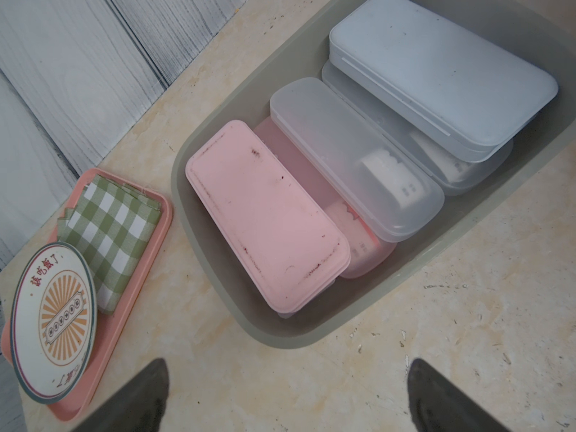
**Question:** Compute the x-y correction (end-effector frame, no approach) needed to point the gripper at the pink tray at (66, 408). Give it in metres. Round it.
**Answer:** left by 0.28 m, then down by 0.25 m

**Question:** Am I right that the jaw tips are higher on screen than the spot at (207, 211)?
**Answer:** no

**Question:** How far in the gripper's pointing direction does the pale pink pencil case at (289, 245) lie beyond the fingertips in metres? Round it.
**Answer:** 0.13 m

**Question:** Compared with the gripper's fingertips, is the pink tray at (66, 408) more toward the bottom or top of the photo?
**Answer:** bottom

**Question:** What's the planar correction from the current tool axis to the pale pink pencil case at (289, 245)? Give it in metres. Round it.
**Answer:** right by 0.01 m, then down by 0.03 m

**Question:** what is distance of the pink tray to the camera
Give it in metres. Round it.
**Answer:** 0.31 m

